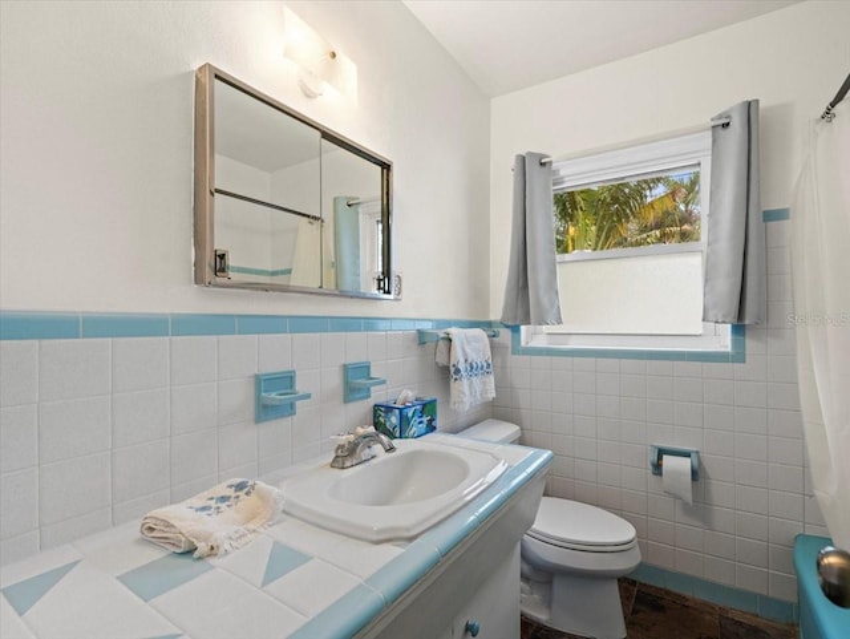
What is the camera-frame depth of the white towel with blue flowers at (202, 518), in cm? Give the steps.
Edges: (148, 541), (279, 490)
Real size across the line of sight ≈ 26.0 cm
Apparent size = √((279 − 148)² + (541 − 490)²) = 141 px
Focal length ≈ 430 px
Depth = focal length × real size / apparent size = 430 × 26.0 / 141 = 79.3 cm
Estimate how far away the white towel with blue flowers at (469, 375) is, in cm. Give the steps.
Edges: (466, 328), (469, 410)
Real size across the line of sight ≈ 34.3 cm
Apparent size = √((469 − 466)² + (410 − 328)²) = 82 px
Depth = focal length × real size / apparent size = 430 × 34.3 / 82 = 179.9 cm
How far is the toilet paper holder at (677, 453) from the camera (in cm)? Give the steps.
Edges: (649, 460), (699, 465)
Real size across the line of sight ≈ 21.9 cm
Apparent size = √((699 − 649)² + (465 − 460)²) = 50 px
Depth = focal length × real size / apparent size = 430 × 21.9 / 50 = 188.3 cm
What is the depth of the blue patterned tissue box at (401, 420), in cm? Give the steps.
Edges: (372, 418), (437, 418)
Real size across the line of sight ≈ 22.0 cm
Apparent size = 437 − 372 = 65 px
Depth = focal length × real size / apparent size = 430 × 22.0 / 65 = 145.5 cm
